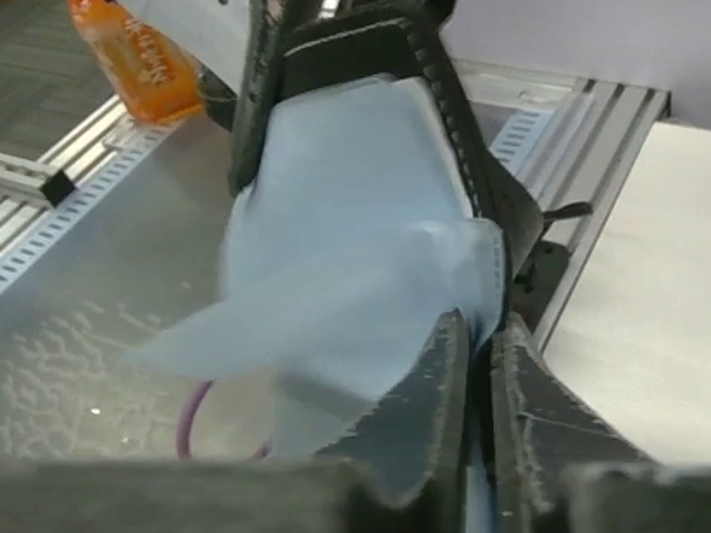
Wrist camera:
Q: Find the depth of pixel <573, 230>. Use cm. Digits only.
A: 56.4
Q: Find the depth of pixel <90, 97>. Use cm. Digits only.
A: 248.2
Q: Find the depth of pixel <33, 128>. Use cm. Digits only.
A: 243.8
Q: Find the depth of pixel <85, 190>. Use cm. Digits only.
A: 77.6
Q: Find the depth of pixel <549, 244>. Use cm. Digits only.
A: 55.5
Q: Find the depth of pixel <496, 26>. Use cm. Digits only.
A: 70.5
